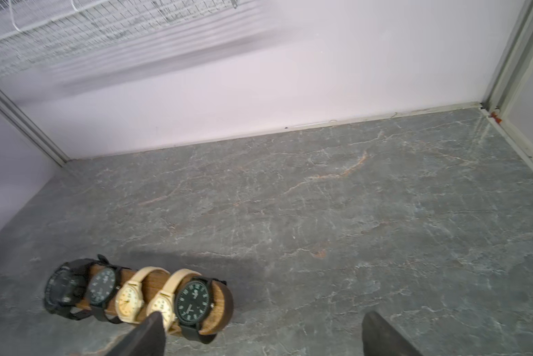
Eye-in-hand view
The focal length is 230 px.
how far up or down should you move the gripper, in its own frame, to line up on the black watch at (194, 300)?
down 10.7 cm
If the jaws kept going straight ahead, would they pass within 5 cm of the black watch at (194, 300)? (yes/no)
no
